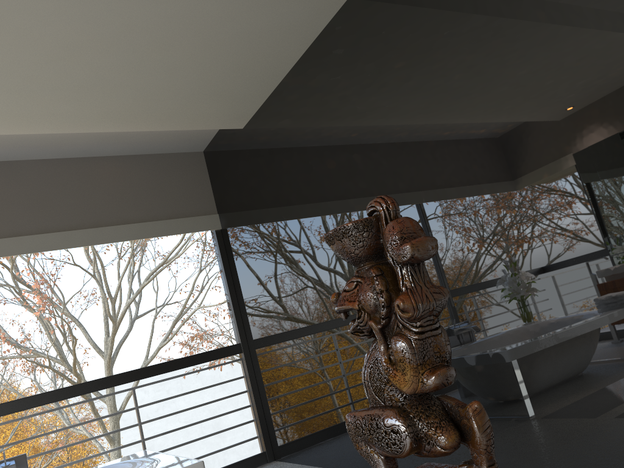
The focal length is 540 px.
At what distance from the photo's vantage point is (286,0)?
9.97 feet

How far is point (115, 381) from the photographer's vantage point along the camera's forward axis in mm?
4417

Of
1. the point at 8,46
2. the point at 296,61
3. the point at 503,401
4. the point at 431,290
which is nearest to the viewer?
the point at 431,290

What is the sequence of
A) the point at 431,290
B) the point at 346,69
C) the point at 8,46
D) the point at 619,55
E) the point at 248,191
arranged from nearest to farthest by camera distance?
the point at 431,290 < the point at 619,55 < the point at 8,46 < the point at 346,69 < the point at 248,191

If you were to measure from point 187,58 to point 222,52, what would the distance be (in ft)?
0.70

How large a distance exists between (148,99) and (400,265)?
3.50m

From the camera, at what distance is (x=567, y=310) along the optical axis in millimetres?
2210

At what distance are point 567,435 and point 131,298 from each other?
16719mm

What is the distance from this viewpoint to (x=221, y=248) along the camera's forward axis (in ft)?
17.0

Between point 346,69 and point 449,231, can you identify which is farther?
point 346,69

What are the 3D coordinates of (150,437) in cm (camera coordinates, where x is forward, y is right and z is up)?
(742, -222, -287)

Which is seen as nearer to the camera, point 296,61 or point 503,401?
point 503,401

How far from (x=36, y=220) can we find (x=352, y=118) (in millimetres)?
2861

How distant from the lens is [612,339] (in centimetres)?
206

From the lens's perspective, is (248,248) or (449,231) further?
(248,248)

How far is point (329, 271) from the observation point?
3693 mm

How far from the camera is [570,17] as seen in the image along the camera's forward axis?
6.73ft

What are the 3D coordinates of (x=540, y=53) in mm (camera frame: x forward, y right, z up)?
(2171, 919, 704)

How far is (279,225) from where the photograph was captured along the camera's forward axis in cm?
423

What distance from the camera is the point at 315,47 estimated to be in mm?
3512

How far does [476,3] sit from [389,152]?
895mm

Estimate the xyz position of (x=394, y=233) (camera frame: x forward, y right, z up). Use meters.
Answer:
(0.54, 0.08, 0.00)

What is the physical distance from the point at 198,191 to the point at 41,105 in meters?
1.97
